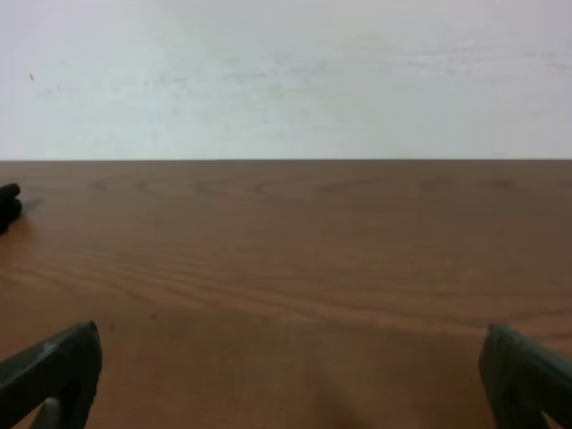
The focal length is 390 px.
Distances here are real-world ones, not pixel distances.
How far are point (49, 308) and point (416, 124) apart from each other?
0.51 metres

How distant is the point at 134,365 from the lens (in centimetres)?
31.3

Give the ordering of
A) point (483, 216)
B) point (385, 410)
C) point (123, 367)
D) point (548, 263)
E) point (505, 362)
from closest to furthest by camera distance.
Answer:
point (505, 362) < point (385, 410) < point (123, 367) < point (548, 263) < point (483, 216)

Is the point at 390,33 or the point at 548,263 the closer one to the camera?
the point at 548,263

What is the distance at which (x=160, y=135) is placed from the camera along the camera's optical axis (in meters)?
0.69

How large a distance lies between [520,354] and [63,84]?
0.81 m

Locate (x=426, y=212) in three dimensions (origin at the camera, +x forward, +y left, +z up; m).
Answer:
(0.454, -0.165, 0.002)

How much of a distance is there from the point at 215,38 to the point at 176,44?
0.07m

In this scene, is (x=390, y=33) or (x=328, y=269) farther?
(x=390, y=33)

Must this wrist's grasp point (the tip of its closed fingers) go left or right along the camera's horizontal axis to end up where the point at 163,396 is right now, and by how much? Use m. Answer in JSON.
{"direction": "left", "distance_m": 0.091}

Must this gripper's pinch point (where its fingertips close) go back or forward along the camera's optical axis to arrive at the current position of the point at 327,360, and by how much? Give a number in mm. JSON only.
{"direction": "forward", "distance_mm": 199}

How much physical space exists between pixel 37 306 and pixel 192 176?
0.987 ft

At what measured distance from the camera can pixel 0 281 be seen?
1.439ft

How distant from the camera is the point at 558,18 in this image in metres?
0.45

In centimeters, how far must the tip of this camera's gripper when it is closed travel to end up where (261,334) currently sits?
24.0

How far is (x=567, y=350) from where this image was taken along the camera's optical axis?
274mm

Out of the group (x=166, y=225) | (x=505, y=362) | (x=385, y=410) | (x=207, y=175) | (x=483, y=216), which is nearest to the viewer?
(x=505, y=362)

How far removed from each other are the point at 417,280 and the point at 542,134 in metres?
0.33

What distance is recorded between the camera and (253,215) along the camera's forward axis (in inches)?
19.67

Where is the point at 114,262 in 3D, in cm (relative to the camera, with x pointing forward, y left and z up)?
(44.3, 19.6, -5.5)

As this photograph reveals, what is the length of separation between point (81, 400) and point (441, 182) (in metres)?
0.50

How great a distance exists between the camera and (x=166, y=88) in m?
0.64

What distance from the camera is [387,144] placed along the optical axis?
0.58 m

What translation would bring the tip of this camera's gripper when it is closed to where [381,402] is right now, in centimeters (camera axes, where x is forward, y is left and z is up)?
(16.4, -6.4, -9.2)

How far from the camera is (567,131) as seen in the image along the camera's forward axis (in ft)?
1.66

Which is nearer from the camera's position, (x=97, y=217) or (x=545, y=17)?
(x=545, y=17)

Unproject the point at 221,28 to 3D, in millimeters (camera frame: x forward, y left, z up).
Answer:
(563, 95, 273)
